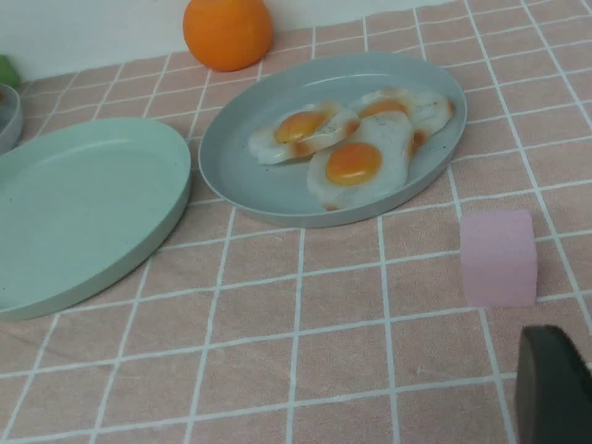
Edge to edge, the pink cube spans 4 cm.
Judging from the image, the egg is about 9 cm long.
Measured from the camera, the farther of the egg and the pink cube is the egg.
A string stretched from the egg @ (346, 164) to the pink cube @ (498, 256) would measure 15 cm.
